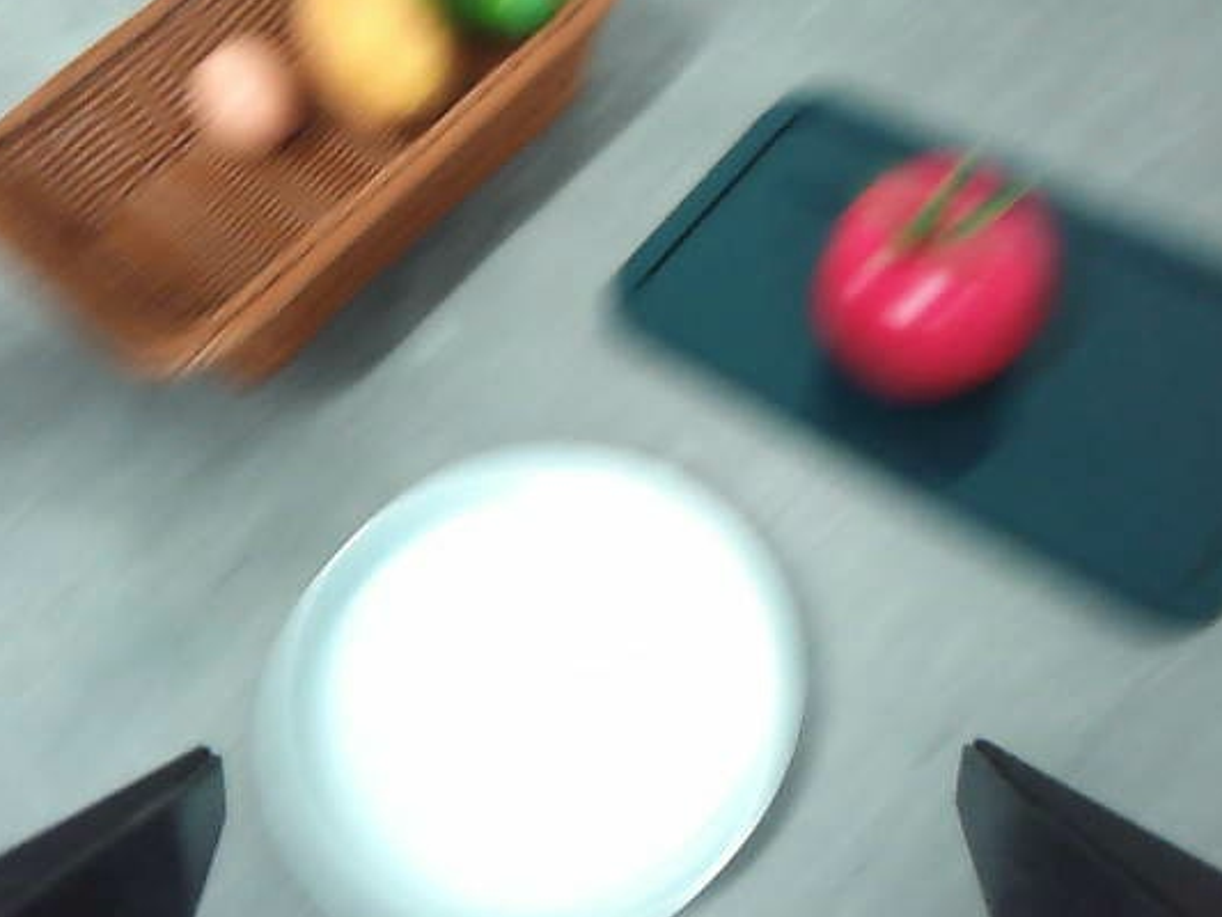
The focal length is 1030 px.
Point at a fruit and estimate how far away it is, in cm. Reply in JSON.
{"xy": [377, 44], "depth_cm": 46.5}
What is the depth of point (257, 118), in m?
0.490
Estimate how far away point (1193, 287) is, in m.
0.407
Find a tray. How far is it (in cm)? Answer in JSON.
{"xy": [1140, 445], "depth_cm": 38.1}
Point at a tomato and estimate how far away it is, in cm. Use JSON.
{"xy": [936, 269], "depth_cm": 35.6}
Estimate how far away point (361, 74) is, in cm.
47.2
